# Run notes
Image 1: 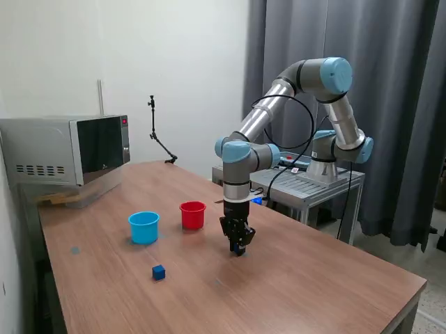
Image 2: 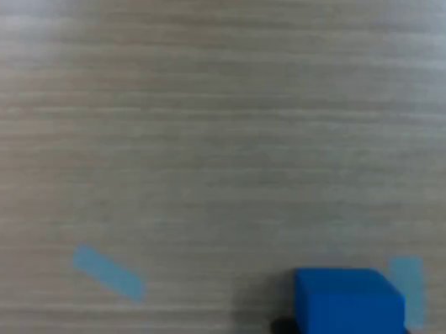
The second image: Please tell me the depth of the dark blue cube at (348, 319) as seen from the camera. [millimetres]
132 mm
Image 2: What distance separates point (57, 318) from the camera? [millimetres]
161 mm
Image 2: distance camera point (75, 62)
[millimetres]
152 mm
